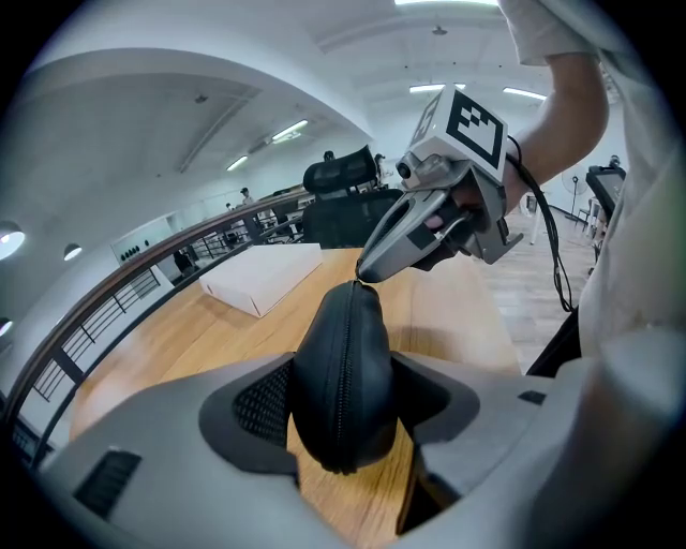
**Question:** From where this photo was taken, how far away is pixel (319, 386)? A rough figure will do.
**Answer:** 7 centimetres

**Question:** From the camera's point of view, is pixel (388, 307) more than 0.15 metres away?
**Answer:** yep

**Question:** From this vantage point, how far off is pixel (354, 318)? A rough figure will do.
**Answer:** 11 centimetres

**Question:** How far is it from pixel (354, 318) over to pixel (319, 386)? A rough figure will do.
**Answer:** 5 centimetres

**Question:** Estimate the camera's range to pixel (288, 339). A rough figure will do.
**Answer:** 24 centimetres

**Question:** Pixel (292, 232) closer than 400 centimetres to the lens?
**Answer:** yep

